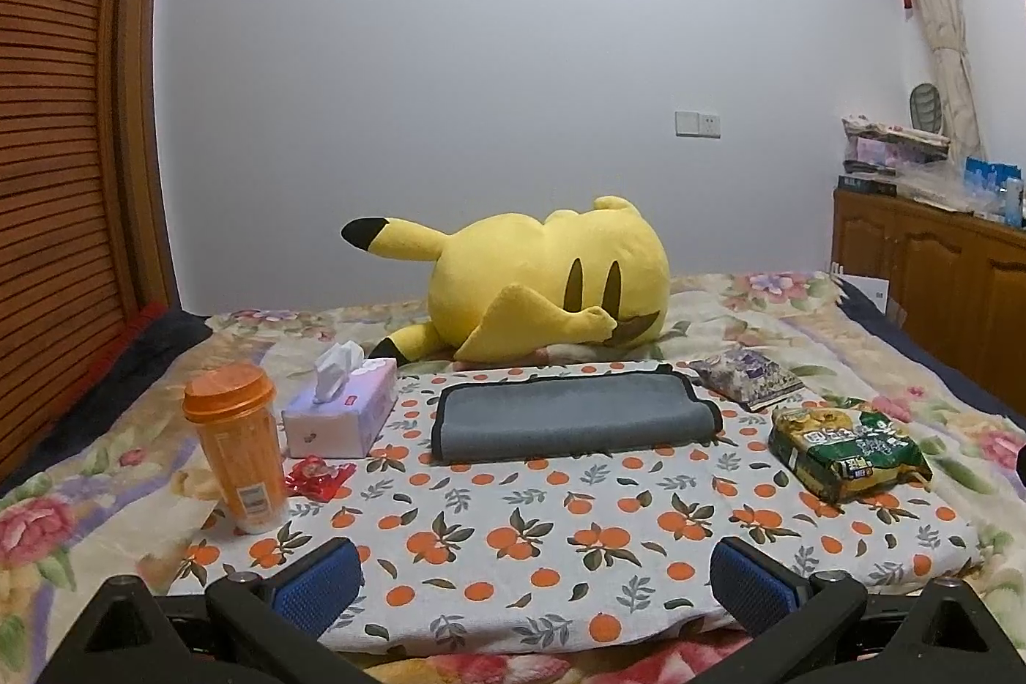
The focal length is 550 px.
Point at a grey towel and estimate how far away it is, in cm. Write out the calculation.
Location: (570, 415)
Edge pixels: (432, 426), (716, 403)
Apparent size = sqrt((716 - 432)^2 + (426 - 403)^2) = 285 px
True size: about 30.6 cm
Distance = focal length * true size / apparent size = 550 * 30.6 / 285 = 59.1 cm
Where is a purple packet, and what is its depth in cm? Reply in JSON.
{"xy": [746, 378], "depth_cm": 65.1}
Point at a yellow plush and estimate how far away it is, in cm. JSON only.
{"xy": [534, 298], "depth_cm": 74.3}
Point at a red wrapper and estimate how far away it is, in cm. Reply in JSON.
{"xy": [317, 477], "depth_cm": 49.6}
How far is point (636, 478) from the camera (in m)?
0.508
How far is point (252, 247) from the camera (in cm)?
175.0
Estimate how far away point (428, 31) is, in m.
1.487
